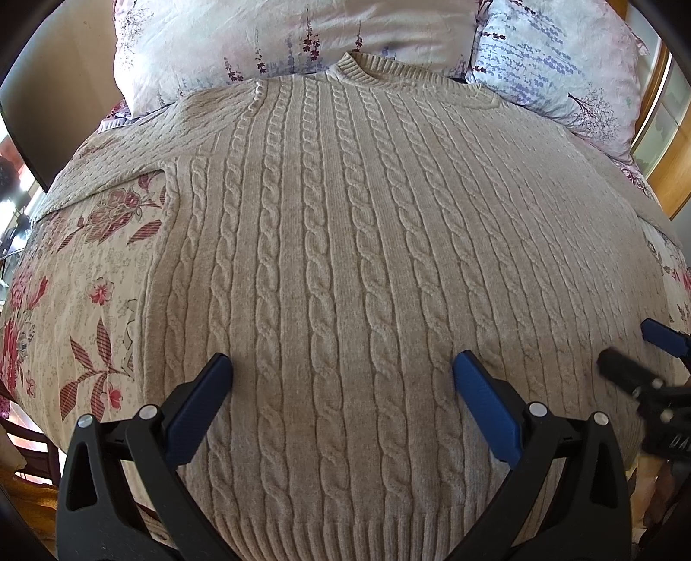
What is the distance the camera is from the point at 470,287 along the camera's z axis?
0.125 metres

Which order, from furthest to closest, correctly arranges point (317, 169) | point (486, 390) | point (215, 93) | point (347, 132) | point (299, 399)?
point (215, 93), point (347, 132), point (317, 169), point (299, 399), point (486, 390)

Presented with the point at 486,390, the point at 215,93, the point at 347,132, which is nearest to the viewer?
the point at 486,390

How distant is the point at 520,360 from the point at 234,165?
0.687 ft

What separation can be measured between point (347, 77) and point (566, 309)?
12.49 inches

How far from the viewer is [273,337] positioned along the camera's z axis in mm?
114

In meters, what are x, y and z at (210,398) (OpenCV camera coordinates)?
(-0.050, 0.043, 0.084)

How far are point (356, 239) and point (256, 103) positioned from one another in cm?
19.8

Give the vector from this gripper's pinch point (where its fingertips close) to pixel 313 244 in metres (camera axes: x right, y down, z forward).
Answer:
(-0.015, -0.055, 0.006)

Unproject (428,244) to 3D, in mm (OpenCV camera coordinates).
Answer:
(45, -21, 136)

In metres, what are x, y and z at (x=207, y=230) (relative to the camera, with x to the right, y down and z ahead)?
(-0.082, -0.032, 0.142)

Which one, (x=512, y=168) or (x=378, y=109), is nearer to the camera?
(x=512, y=168)

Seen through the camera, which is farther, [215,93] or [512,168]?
[215,93]

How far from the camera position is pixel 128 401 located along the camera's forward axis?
10.0 cm

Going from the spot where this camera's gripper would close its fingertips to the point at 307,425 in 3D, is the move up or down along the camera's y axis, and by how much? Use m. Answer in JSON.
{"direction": "down", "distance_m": 0.024}

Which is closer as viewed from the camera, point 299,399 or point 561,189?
point 299,399

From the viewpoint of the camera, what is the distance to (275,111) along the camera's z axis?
206 millimetres

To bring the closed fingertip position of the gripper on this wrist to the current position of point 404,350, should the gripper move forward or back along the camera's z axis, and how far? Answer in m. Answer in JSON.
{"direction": "back", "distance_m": 0.020}

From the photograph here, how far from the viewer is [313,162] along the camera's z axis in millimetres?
167

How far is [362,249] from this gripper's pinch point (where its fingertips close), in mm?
53

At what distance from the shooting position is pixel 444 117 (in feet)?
0.683

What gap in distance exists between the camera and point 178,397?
0.071 metres

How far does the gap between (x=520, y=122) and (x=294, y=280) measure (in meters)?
0.328

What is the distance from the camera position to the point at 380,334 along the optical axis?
11.5 cm

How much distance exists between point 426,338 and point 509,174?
6.35 inches

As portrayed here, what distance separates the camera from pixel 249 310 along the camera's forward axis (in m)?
0.120

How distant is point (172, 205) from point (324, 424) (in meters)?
0.167
